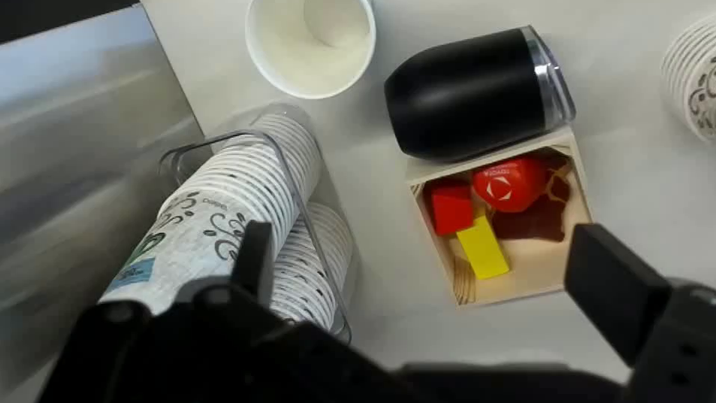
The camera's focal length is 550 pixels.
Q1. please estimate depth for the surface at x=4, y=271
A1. 327 millimeters

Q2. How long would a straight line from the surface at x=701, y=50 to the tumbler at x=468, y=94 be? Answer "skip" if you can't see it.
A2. 158 millimeters

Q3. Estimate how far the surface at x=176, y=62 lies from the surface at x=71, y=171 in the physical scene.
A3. 168 millimeters

